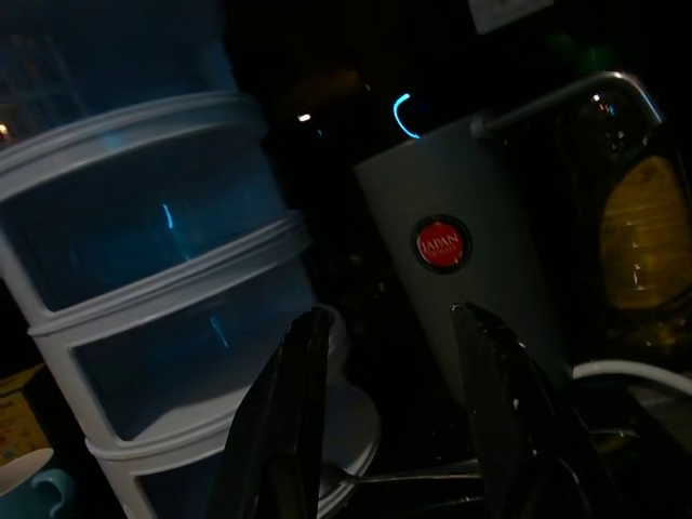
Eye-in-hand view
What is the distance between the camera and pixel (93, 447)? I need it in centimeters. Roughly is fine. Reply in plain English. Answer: Pixel (93, 447) is at a depth of 31 centimeters.
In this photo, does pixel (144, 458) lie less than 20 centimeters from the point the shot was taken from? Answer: no
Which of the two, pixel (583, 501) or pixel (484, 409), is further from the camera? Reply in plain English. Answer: Of pixel (583, 501) and pixel (484, 409), the one sitting further away is pixel (484, 409).
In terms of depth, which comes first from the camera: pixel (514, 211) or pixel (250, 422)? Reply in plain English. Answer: Of pixel (514, 211) and pixel (250, 422), the camera is closer to pixel (250, 422).
